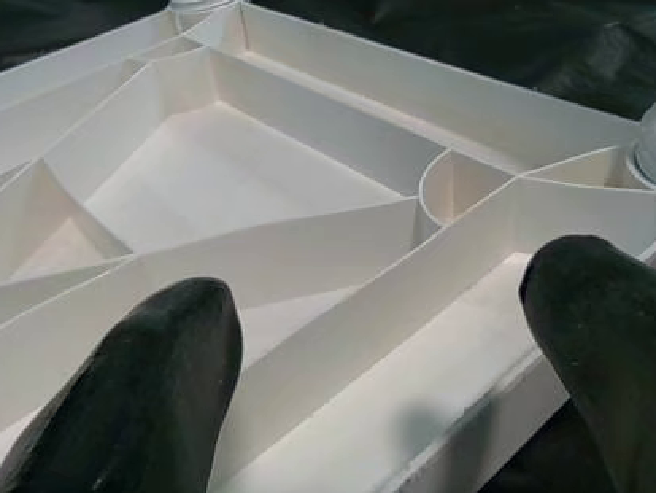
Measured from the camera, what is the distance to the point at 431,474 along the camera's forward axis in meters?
0.131

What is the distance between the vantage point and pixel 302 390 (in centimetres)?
16.7

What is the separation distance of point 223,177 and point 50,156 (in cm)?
7.0

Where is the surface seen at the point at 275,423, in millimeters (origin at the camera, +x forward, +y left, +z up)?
(164, 13, -44)

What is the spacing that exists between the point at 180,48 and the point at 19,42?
6.32 inches

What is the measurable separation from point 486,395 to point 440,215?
0.281 feet

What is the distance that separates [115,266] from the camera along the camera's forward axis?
19.1 centimetres

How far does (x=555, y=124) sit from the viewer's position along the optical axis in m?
0.223

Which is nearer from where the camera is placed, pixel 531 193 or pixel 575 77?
pixel 531 193

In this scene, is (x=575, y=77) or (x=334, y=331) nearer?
(x=334, y=331)

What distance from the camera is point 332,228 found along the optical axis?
0.682 ft

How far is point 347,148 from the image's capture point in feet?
0.863

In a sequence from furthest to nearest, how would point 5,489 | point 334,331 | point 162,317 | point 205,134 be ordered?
point 205,134, point 334,331, point 162,317, point 5,489

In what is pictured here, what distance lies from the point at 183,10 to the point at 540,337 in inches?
13.16

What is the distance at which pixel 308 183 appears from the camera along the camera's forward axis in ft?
0.849

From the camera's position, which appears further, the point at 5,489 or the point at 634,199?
the point at 634,199

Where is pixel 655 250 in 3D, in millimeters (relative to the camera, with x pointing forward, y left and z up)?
(162, -82, -1)

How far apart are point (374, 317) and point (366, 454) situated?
38 millimetres

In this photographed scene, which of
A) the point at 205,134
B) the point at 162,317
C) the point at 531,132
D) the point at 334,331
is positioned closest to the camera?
the point at 162,317

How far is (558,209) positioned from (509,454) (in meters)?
0.078

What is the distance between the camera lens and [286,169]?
0.895 feet

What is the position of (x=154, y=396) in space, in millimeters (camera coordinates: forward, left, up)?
(69, 18, -16)

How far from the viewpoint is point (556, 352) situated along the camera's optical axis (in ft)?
0.308
